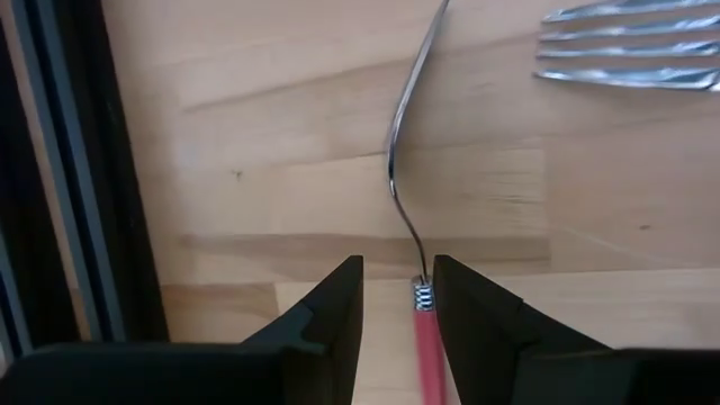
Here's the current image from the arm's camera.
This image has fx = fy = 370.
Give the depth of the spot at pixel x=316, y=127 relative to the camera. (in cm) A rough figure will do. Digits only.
14
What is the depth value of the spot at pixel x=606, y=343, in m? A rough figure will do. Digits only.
0.13
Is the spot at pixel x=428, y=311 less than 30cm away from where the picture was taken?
Yes
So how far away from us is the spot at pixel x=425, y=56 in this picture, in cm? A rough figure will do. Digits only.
13
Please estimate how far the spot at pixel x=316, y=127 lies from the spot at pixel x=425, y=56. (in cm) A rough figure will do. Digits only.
5
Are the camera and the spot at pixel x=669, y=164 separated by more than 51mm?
Yes
